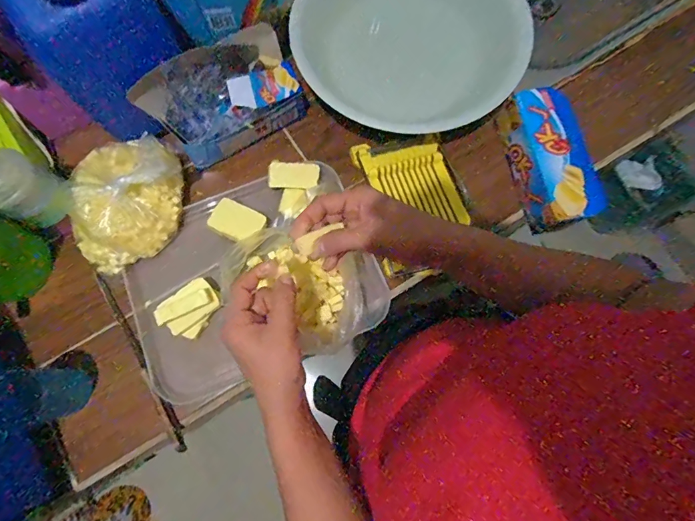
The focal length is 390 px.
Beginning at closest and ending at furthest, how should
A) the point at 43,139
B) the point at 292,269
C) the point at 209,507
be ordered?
the point at 292,269
the point at 43,139
the point at 209,507

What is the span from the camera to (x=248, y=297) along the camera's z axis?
35.3cm

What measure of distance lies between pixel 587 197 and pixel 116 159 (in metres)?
0.58

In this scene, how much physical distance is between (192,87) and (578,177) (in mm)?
483

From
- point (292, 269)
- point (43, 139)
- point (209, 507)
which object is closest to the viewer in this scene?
point (292, 269)

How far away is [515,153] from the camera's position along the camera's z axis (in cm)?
53.8

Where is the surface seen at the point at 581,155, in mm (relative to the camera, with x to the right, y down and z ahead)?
(284, -131, 501)

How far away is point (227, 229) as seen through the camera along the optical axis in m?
0.49

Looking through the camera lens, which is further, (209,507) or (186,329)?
(209,507)

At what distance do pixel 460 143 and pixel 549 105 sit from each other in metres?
0.11

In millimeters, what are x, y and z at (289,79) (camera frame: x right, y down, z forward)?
(-78, -242, 508)

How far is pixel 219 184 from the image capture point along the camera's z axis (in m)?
0.54

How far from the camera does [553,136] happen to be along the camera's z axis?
0.51m

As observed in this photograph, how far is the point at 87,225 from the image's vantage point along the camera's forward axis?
1.488 feet

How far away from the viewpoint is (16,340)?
0.47 metres

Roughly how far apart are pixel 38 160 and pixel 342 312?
473 millimetres

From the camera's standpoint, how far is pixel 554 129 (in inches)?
20.01

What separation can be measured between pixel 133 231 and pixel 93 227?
0.04 metres

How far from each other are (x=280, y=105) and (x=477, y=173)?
0.29 metres

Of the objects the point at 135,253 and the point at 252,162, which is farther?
the point at 252,162

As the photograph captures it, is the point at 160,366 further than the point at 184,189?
No

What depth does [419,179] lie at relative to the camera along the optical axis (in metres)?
0.54

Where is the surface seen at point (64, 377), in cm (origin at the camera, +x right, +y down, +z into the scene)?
(-36.4, 15.0, 48.9)
